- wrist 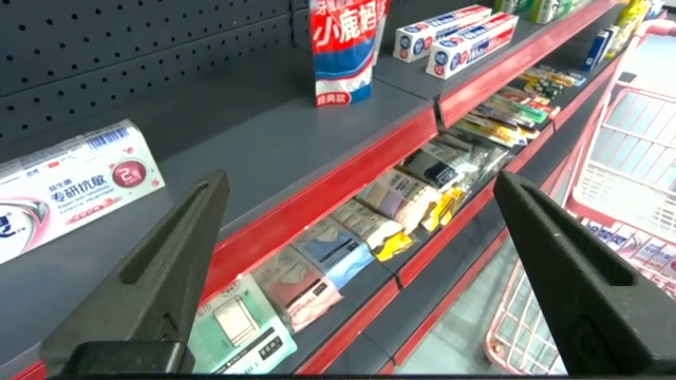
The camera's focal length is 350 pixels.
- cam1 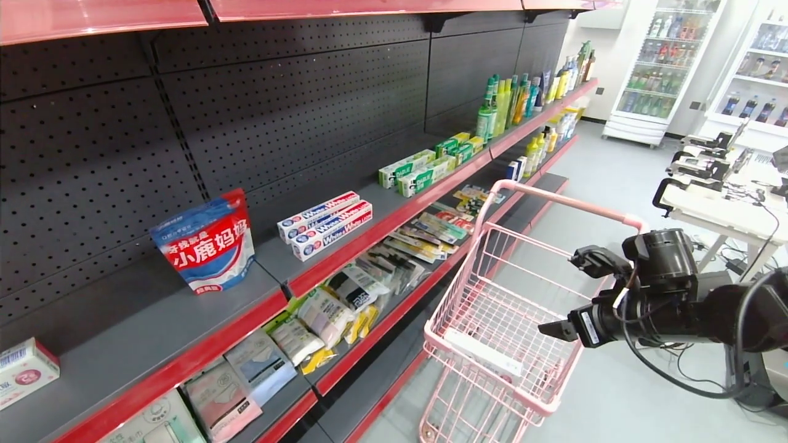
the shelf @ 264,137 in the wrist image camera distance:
16.0 in.
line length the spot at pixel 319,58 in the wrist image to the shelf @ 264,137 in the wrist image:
4.4 in.
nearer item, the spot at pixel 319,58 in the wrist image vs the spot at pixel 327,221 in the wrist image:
The spot at pixel 319,58 in the wrist image.
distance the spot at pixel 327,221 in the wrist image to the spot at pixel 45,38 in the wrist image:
22.7 in.
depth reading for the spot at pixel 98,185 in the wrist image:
12.1 in.
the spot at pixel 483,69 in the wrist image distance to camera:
20.7 in.
